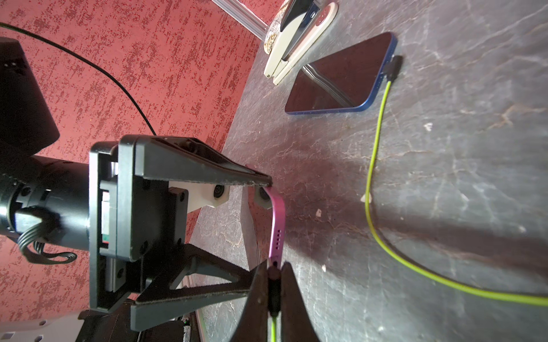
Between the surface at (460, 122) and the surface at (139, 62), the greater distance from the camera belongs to the surface at (139, 62).
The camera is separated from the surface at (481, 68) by 114 millimeters.
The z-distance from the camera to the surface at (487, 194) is 95 millimeters.
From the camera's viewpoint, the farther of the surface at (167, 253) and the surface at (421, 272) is the surface at (167, 253).
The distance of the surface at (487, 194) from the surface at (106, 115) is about 689 millimeters.
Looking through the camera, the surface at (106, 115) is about 503 millimeters away.
